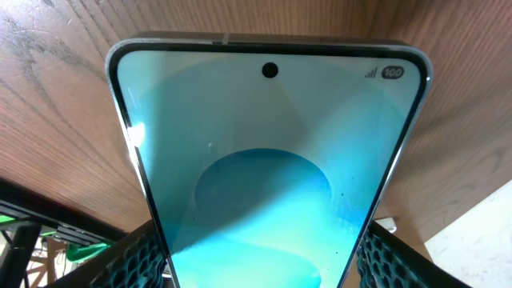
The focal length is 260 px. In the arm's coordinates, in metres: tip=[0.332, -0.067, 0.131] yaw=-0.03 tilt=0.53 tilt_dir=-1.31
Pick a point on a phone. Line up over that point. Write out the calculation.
Phone: pixel (267, 118)
Going straight down, the gripper lands at: (255, 236)
Error right in the picture ~ 0.006 m
Error up in the picture ~ 0.048 m
Picture right, in the arm's axes = (cos(yaw), sin(yaw)) = (cos(-0.03), sin(-0.03)) = (1.000, -0.030)
Picture up, in the arm's axes = (-sin(yaw), cos(yaw)) = (0.030, 1.000)
Move = error right * picture right + error up * picture up = 0.006 * (1.000, -0.030) + 0.048 * (0.030, 1.000) = (0.007, 0.048) m
Goal = tip + move = (0.332, -0.067) + (0.007, 0.048) = (0.339, -0.019) m
Length of the move = sqrt(0.007**2 + 0.048**2) = 0.049 m
Lined up to begin with (within 0.02 m)? 0.049 >= 0.02, so no
